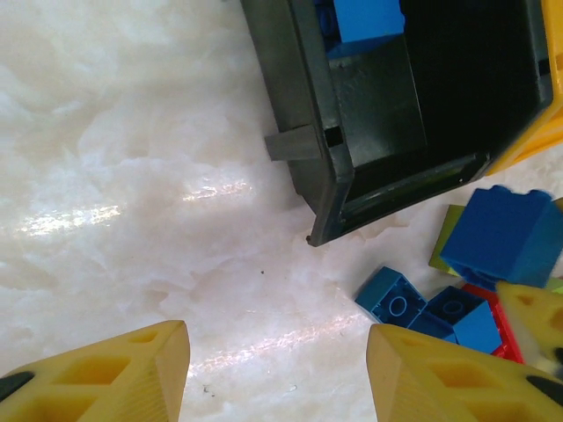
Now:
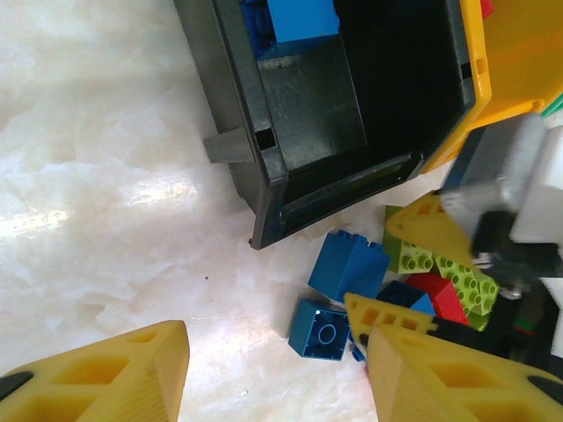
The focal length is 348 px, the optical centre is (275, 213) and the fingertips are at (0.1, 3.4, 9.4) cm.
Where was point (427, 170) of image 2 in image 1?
[492, 172]
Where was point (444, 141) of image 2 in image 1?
[514, 142]
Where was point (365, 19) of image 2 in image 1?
[431, 17]
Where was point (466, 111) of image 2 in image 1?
[542, 109]
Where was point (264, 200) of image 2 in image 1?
[328, 197]
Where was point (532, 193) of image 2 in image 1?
out of view
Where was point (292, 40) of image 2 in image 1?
[357, 40]
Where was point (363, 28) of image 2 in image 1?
[429, 26]
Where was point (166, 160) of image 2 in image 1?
[229, 157]
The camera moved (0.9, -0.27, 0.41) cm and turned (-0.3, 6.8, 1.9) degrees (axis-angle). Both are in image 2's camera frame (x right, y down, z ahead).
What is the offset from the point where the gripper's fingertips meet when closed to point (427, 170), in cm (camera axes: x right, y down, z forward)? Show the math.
In image 1: (492, 172)
Lens distortion: small, but there's too little parallax to triangulate reliably
Depth ≈ 22.3 cm
Right of the camera ≈ 9.9 cm
Down from the camera ≈ -2.8 cm
Offset = (right, down, depth) - fingertips = (9.9, -2.8, 22.3) - (0.1, 3.4, 9.4) = (9.8, -6.2, 12.9) cm
Between the fingers? no
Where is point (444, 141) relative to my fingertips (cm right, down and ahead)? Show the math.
In image 1: (514, 142)
Lens distortion: small
Corrected for the turn = (514, 142) rotated by (0.3, -6.8, -1.9) degrees = (456, 138)
Shift in x = 456 - 444 = 12 px
Pixels from centre = 456 - 275 = 181 px
Depth = (focal length · move right - pixels from centre · move ahead) / shift = (348 · 0.9 - 181 · 0.41) / 12 = (313.2 - 74.21) / 12 = 238.99 / 12 = 19.9 cm
Right of the camera ≈ 9.8 cm
Down from the camera ≈ -4.2 cm
Offset = (right, down, depth) - fingertips = (9.8, -4.2, 19.9) - (0.1, 3.4, 9.4) = (9.7, -7.6, 10.5) cm
Between the fingers? no
